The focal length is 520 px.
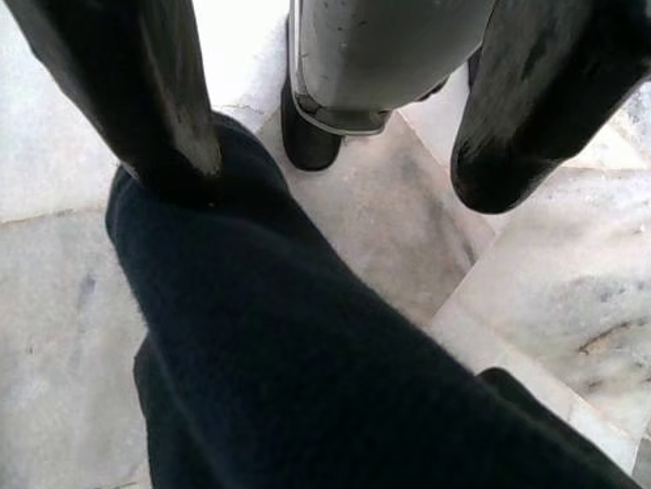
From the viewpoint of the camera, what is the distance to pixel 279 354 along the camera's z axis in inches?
2.46

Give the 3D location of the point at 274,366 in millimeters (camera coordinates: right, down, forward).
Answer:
(-6, 14, 62)

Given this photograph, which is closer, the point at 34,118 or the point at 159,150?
the point at 159,150

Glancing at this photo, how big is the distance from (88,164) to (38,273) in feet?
0.418

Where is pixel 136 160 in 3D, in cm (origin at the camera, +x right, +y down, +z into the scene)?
(-2.9, -1.3, 8.0)

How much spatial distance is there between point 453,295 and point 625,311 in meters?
0.246

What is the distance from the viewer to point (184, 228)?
84 millimetres

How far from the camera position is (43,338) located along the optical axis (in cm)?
56.6

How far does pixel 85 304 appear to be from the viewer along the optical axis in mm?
572

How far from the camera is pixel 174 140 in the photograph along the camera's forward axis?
77mm

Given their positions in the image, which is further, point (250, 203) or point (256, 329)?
point (250, 203)

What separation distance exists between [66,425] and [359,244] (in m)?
0.380

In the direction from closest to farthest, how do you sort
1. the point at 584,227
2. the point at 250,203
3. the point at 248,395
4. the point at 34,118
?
the point at 248,395 → the point at 250,203 → the point at 34,118 → the point at 584,227

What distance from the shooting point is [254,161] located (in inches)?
4.57

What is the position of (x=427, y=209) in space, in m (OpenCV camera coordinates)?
(0.123, -0.044, 0.642)

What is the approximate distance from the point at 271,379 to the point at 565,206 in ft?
2.274

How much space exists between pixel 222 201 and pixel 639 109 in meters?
0.757

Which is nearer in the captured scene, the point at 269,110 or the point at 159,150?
the point at 159,150

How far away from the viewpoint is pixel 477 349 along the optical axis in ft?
2.159

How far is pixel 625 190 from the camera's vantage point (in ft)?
2.267

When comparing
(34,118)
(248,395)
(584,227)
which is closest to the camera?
(248,395)

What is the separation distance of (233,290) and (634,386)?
784mm

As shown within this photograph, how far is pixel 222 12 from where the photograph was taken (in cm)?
58.8
